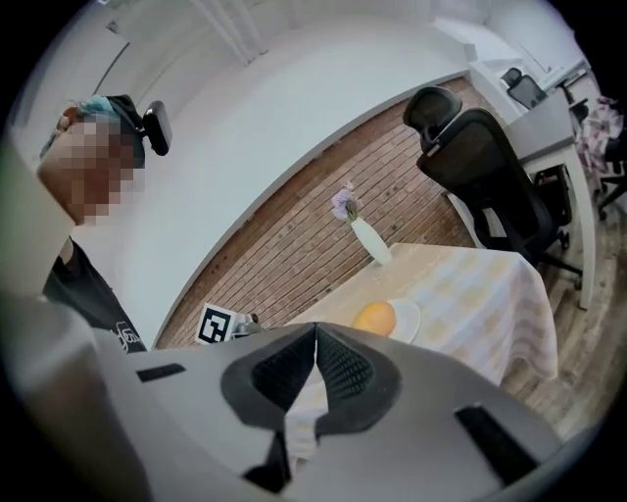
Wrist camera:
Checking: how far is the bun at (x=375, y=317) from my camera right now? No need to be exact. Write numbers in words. Two hundred thirty-one millimetres.
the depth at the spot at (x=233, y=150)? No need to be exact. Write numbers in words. Eight hundred thirty millimetres.
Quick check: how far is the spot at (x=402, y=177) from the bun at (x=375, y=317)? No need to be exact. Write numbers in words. Nine hundred thirty-two millimetres.
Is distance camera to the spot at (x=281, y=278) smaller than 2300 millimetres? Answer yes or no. Yes.
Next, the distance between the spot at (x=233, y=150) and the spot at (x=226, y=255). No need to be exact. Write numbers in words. Seven hundred sixty-one millimetres.
